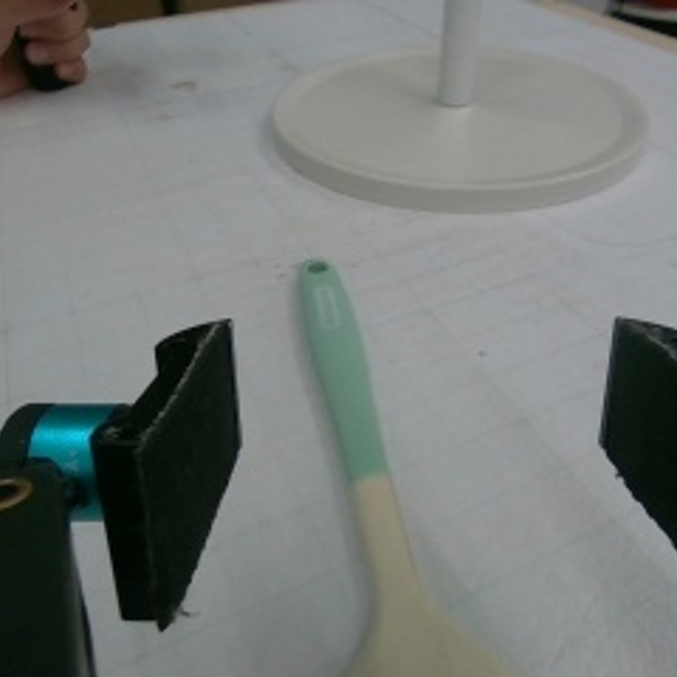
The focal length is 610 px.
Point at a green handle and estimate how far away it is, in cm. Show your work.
Location: (331, 325)
Edge pixels: (320, 375), (366, 361)
Apparent size = √((366 − 320)² + (375 − 361)²) = 48 px
Real size ≈ 1.6 cm
Distance = focal length × real size / apparent size = 610 × 1.6 / 48 = 20.3 cm
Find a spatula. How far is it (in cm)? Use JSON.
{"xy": [413, 644], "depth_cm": 13.6}
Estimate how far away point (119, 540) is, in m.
0.068
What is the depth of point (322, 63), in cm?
44.7
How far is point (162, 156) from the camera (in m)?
0.331
